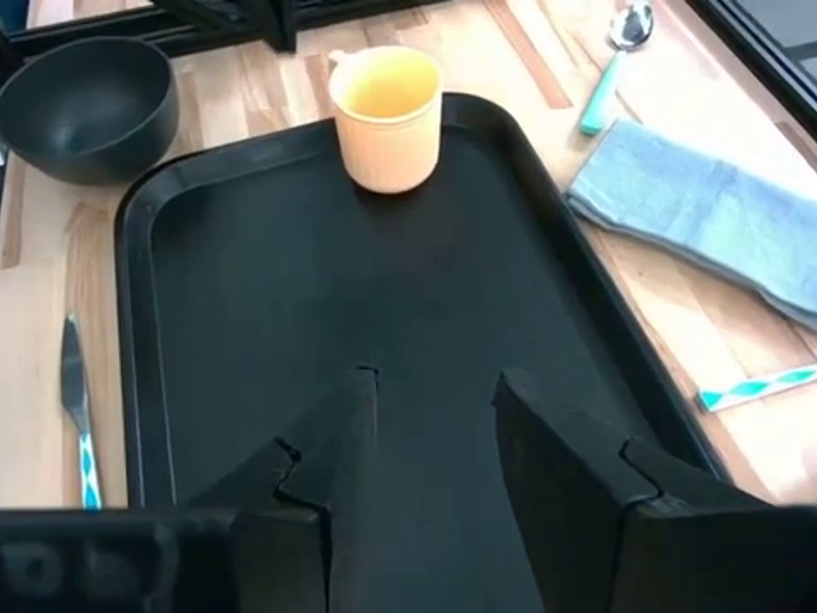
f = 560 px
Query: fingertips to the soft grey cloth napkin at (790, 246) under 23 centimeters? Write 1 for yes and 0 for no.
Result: 0
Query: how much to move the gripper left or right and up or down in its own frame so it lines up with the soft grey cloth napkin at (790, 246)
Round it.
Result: The gripper should go 29 centimeters right and 5 centimeters down.
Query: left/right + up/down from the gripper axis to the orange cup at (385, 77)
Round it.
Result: To center the orange cup at (385, 77) on the tool axis, the gripper moves 2 centimeters left and 7 centimeters up.
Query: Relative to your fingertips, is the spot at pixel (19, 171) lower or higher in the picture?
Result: In the picture, the spot at pixel (19, 171) appears higher than the fingertips.
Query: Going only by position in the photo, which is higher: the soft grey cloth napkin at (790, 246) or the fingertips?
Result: In the photo, the soft grey cloth napkin at (790, 246) appears higher than the fingertips.
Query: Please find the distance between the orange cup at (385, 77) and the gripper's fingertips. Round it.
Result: My estimate: 40 centimeters.
